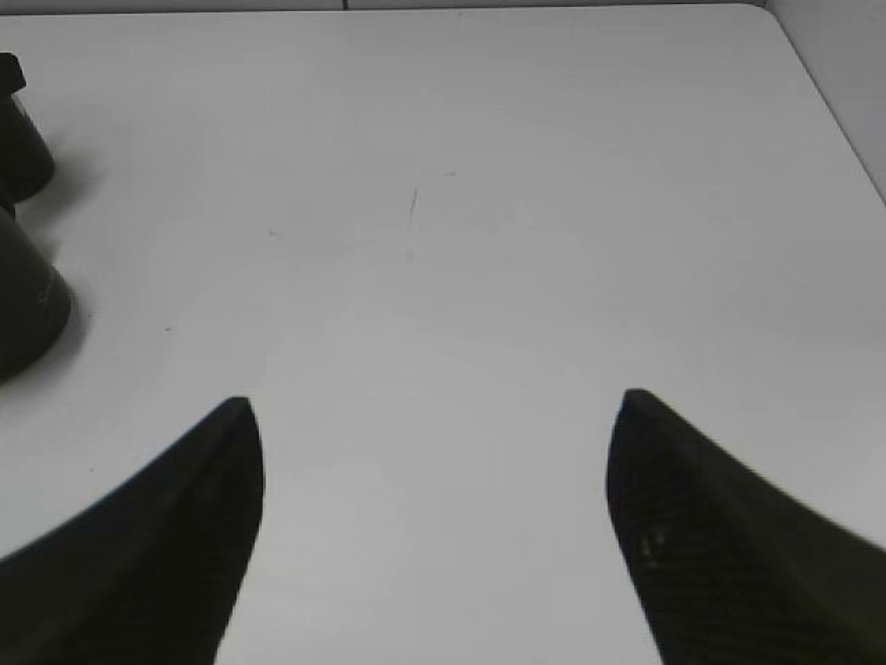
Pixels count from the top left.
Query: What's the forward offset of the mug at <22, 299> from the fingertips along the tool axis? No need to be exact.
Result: 0.24 metres.
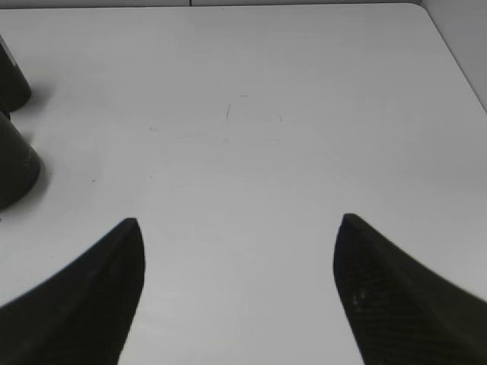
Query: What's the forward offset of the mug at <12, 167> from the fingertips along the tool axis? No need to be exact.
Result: 0.23 metres.
